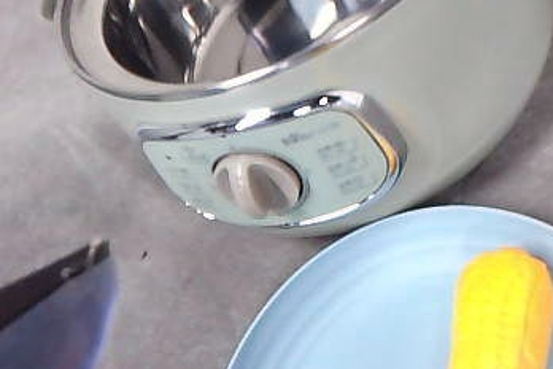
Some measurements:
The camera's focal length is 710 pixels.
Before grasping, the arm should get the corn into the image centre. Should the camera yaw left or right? right
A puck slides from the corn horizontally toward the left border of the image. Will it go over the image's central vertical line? yes
